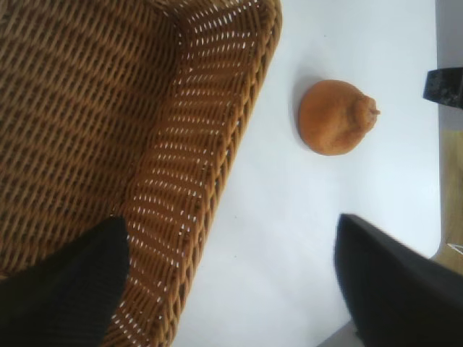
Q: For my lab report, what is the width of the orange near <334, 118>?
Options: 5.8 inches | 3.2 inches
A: 3.2 inches
